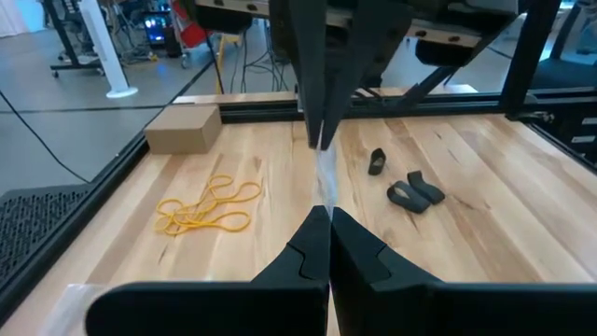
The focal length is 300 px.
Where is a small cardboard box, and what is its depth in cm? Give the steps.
Position in the image: (182, 126)
Opposite edges: (145, 129), (221, 129)
Size in pixels = 221 − 145 = 76 px
True size ≈ 13.6 cm
Depth = focal length × true size ÷ size in pixels = 300 × 13.6 ÷ 76 = 53.7 cm
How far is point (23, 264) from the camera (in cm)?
32.4
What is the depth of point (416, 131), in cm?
58.1
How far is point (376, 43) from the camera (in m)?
0.156
